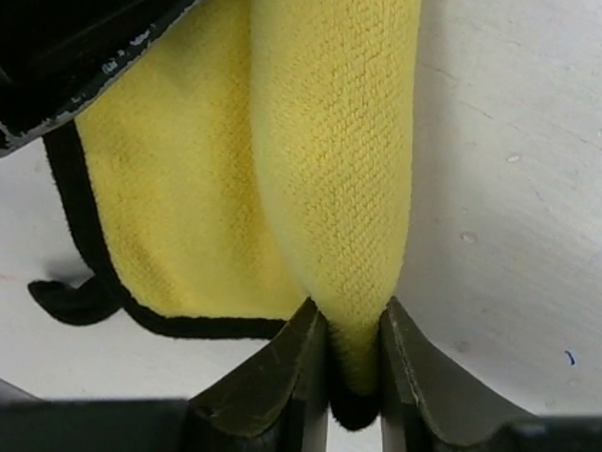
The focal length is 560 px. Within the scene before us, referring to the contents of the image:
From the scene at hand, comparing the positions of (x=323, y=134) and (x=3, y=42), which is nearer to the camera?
(x=3, y=42)

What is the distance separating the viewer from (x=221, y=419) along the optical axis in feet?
0.23

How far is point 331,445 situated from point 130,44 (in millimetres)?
150

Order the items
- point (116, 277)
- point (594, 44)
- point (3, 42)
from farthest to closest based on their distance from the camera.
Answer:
point (116, 277), point (594, 44), point (3, 42)

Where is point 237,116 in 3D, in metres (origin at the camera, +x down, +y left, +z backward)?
(-0.028, 0.016, -0.146)

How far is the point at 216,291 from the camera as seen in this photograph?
0.17 m

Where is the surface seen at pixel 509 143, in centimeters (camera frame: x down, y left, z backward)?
(-2.1, -5.2, -13.6)

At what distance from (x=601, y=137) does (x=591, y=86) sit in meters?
0.01

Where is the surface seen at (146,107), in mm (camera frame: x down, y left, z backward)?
(-30, 39, -150)

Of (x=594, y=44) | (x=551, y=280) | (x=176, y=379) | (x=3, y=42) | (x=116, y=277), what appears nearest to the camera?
(x=3, y=42)

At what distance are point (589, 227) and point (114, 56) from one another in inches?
4.58

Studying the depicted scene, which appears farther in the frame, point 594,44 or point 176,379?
point 176,379

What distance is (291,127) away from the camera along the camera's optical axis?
0.411ft

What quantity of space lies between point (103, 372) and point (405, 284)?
13.0 cm

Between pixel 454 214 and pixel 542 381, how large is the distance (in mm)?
59

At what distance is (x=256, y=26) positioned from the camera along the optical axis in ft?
0.43

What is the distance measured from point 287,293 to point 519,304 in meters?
0.07

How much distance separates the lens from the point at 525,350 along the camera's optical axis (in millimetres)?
157

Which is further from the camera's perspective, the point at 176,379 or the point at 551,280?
the point at 176,379

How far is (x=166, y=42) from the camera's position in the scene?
0.466 feet

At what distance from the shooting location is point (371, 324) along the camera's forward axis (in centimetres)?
13.1

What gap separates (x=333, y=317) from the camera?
5.12 inches

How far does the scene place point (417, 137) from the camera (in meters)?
0.14
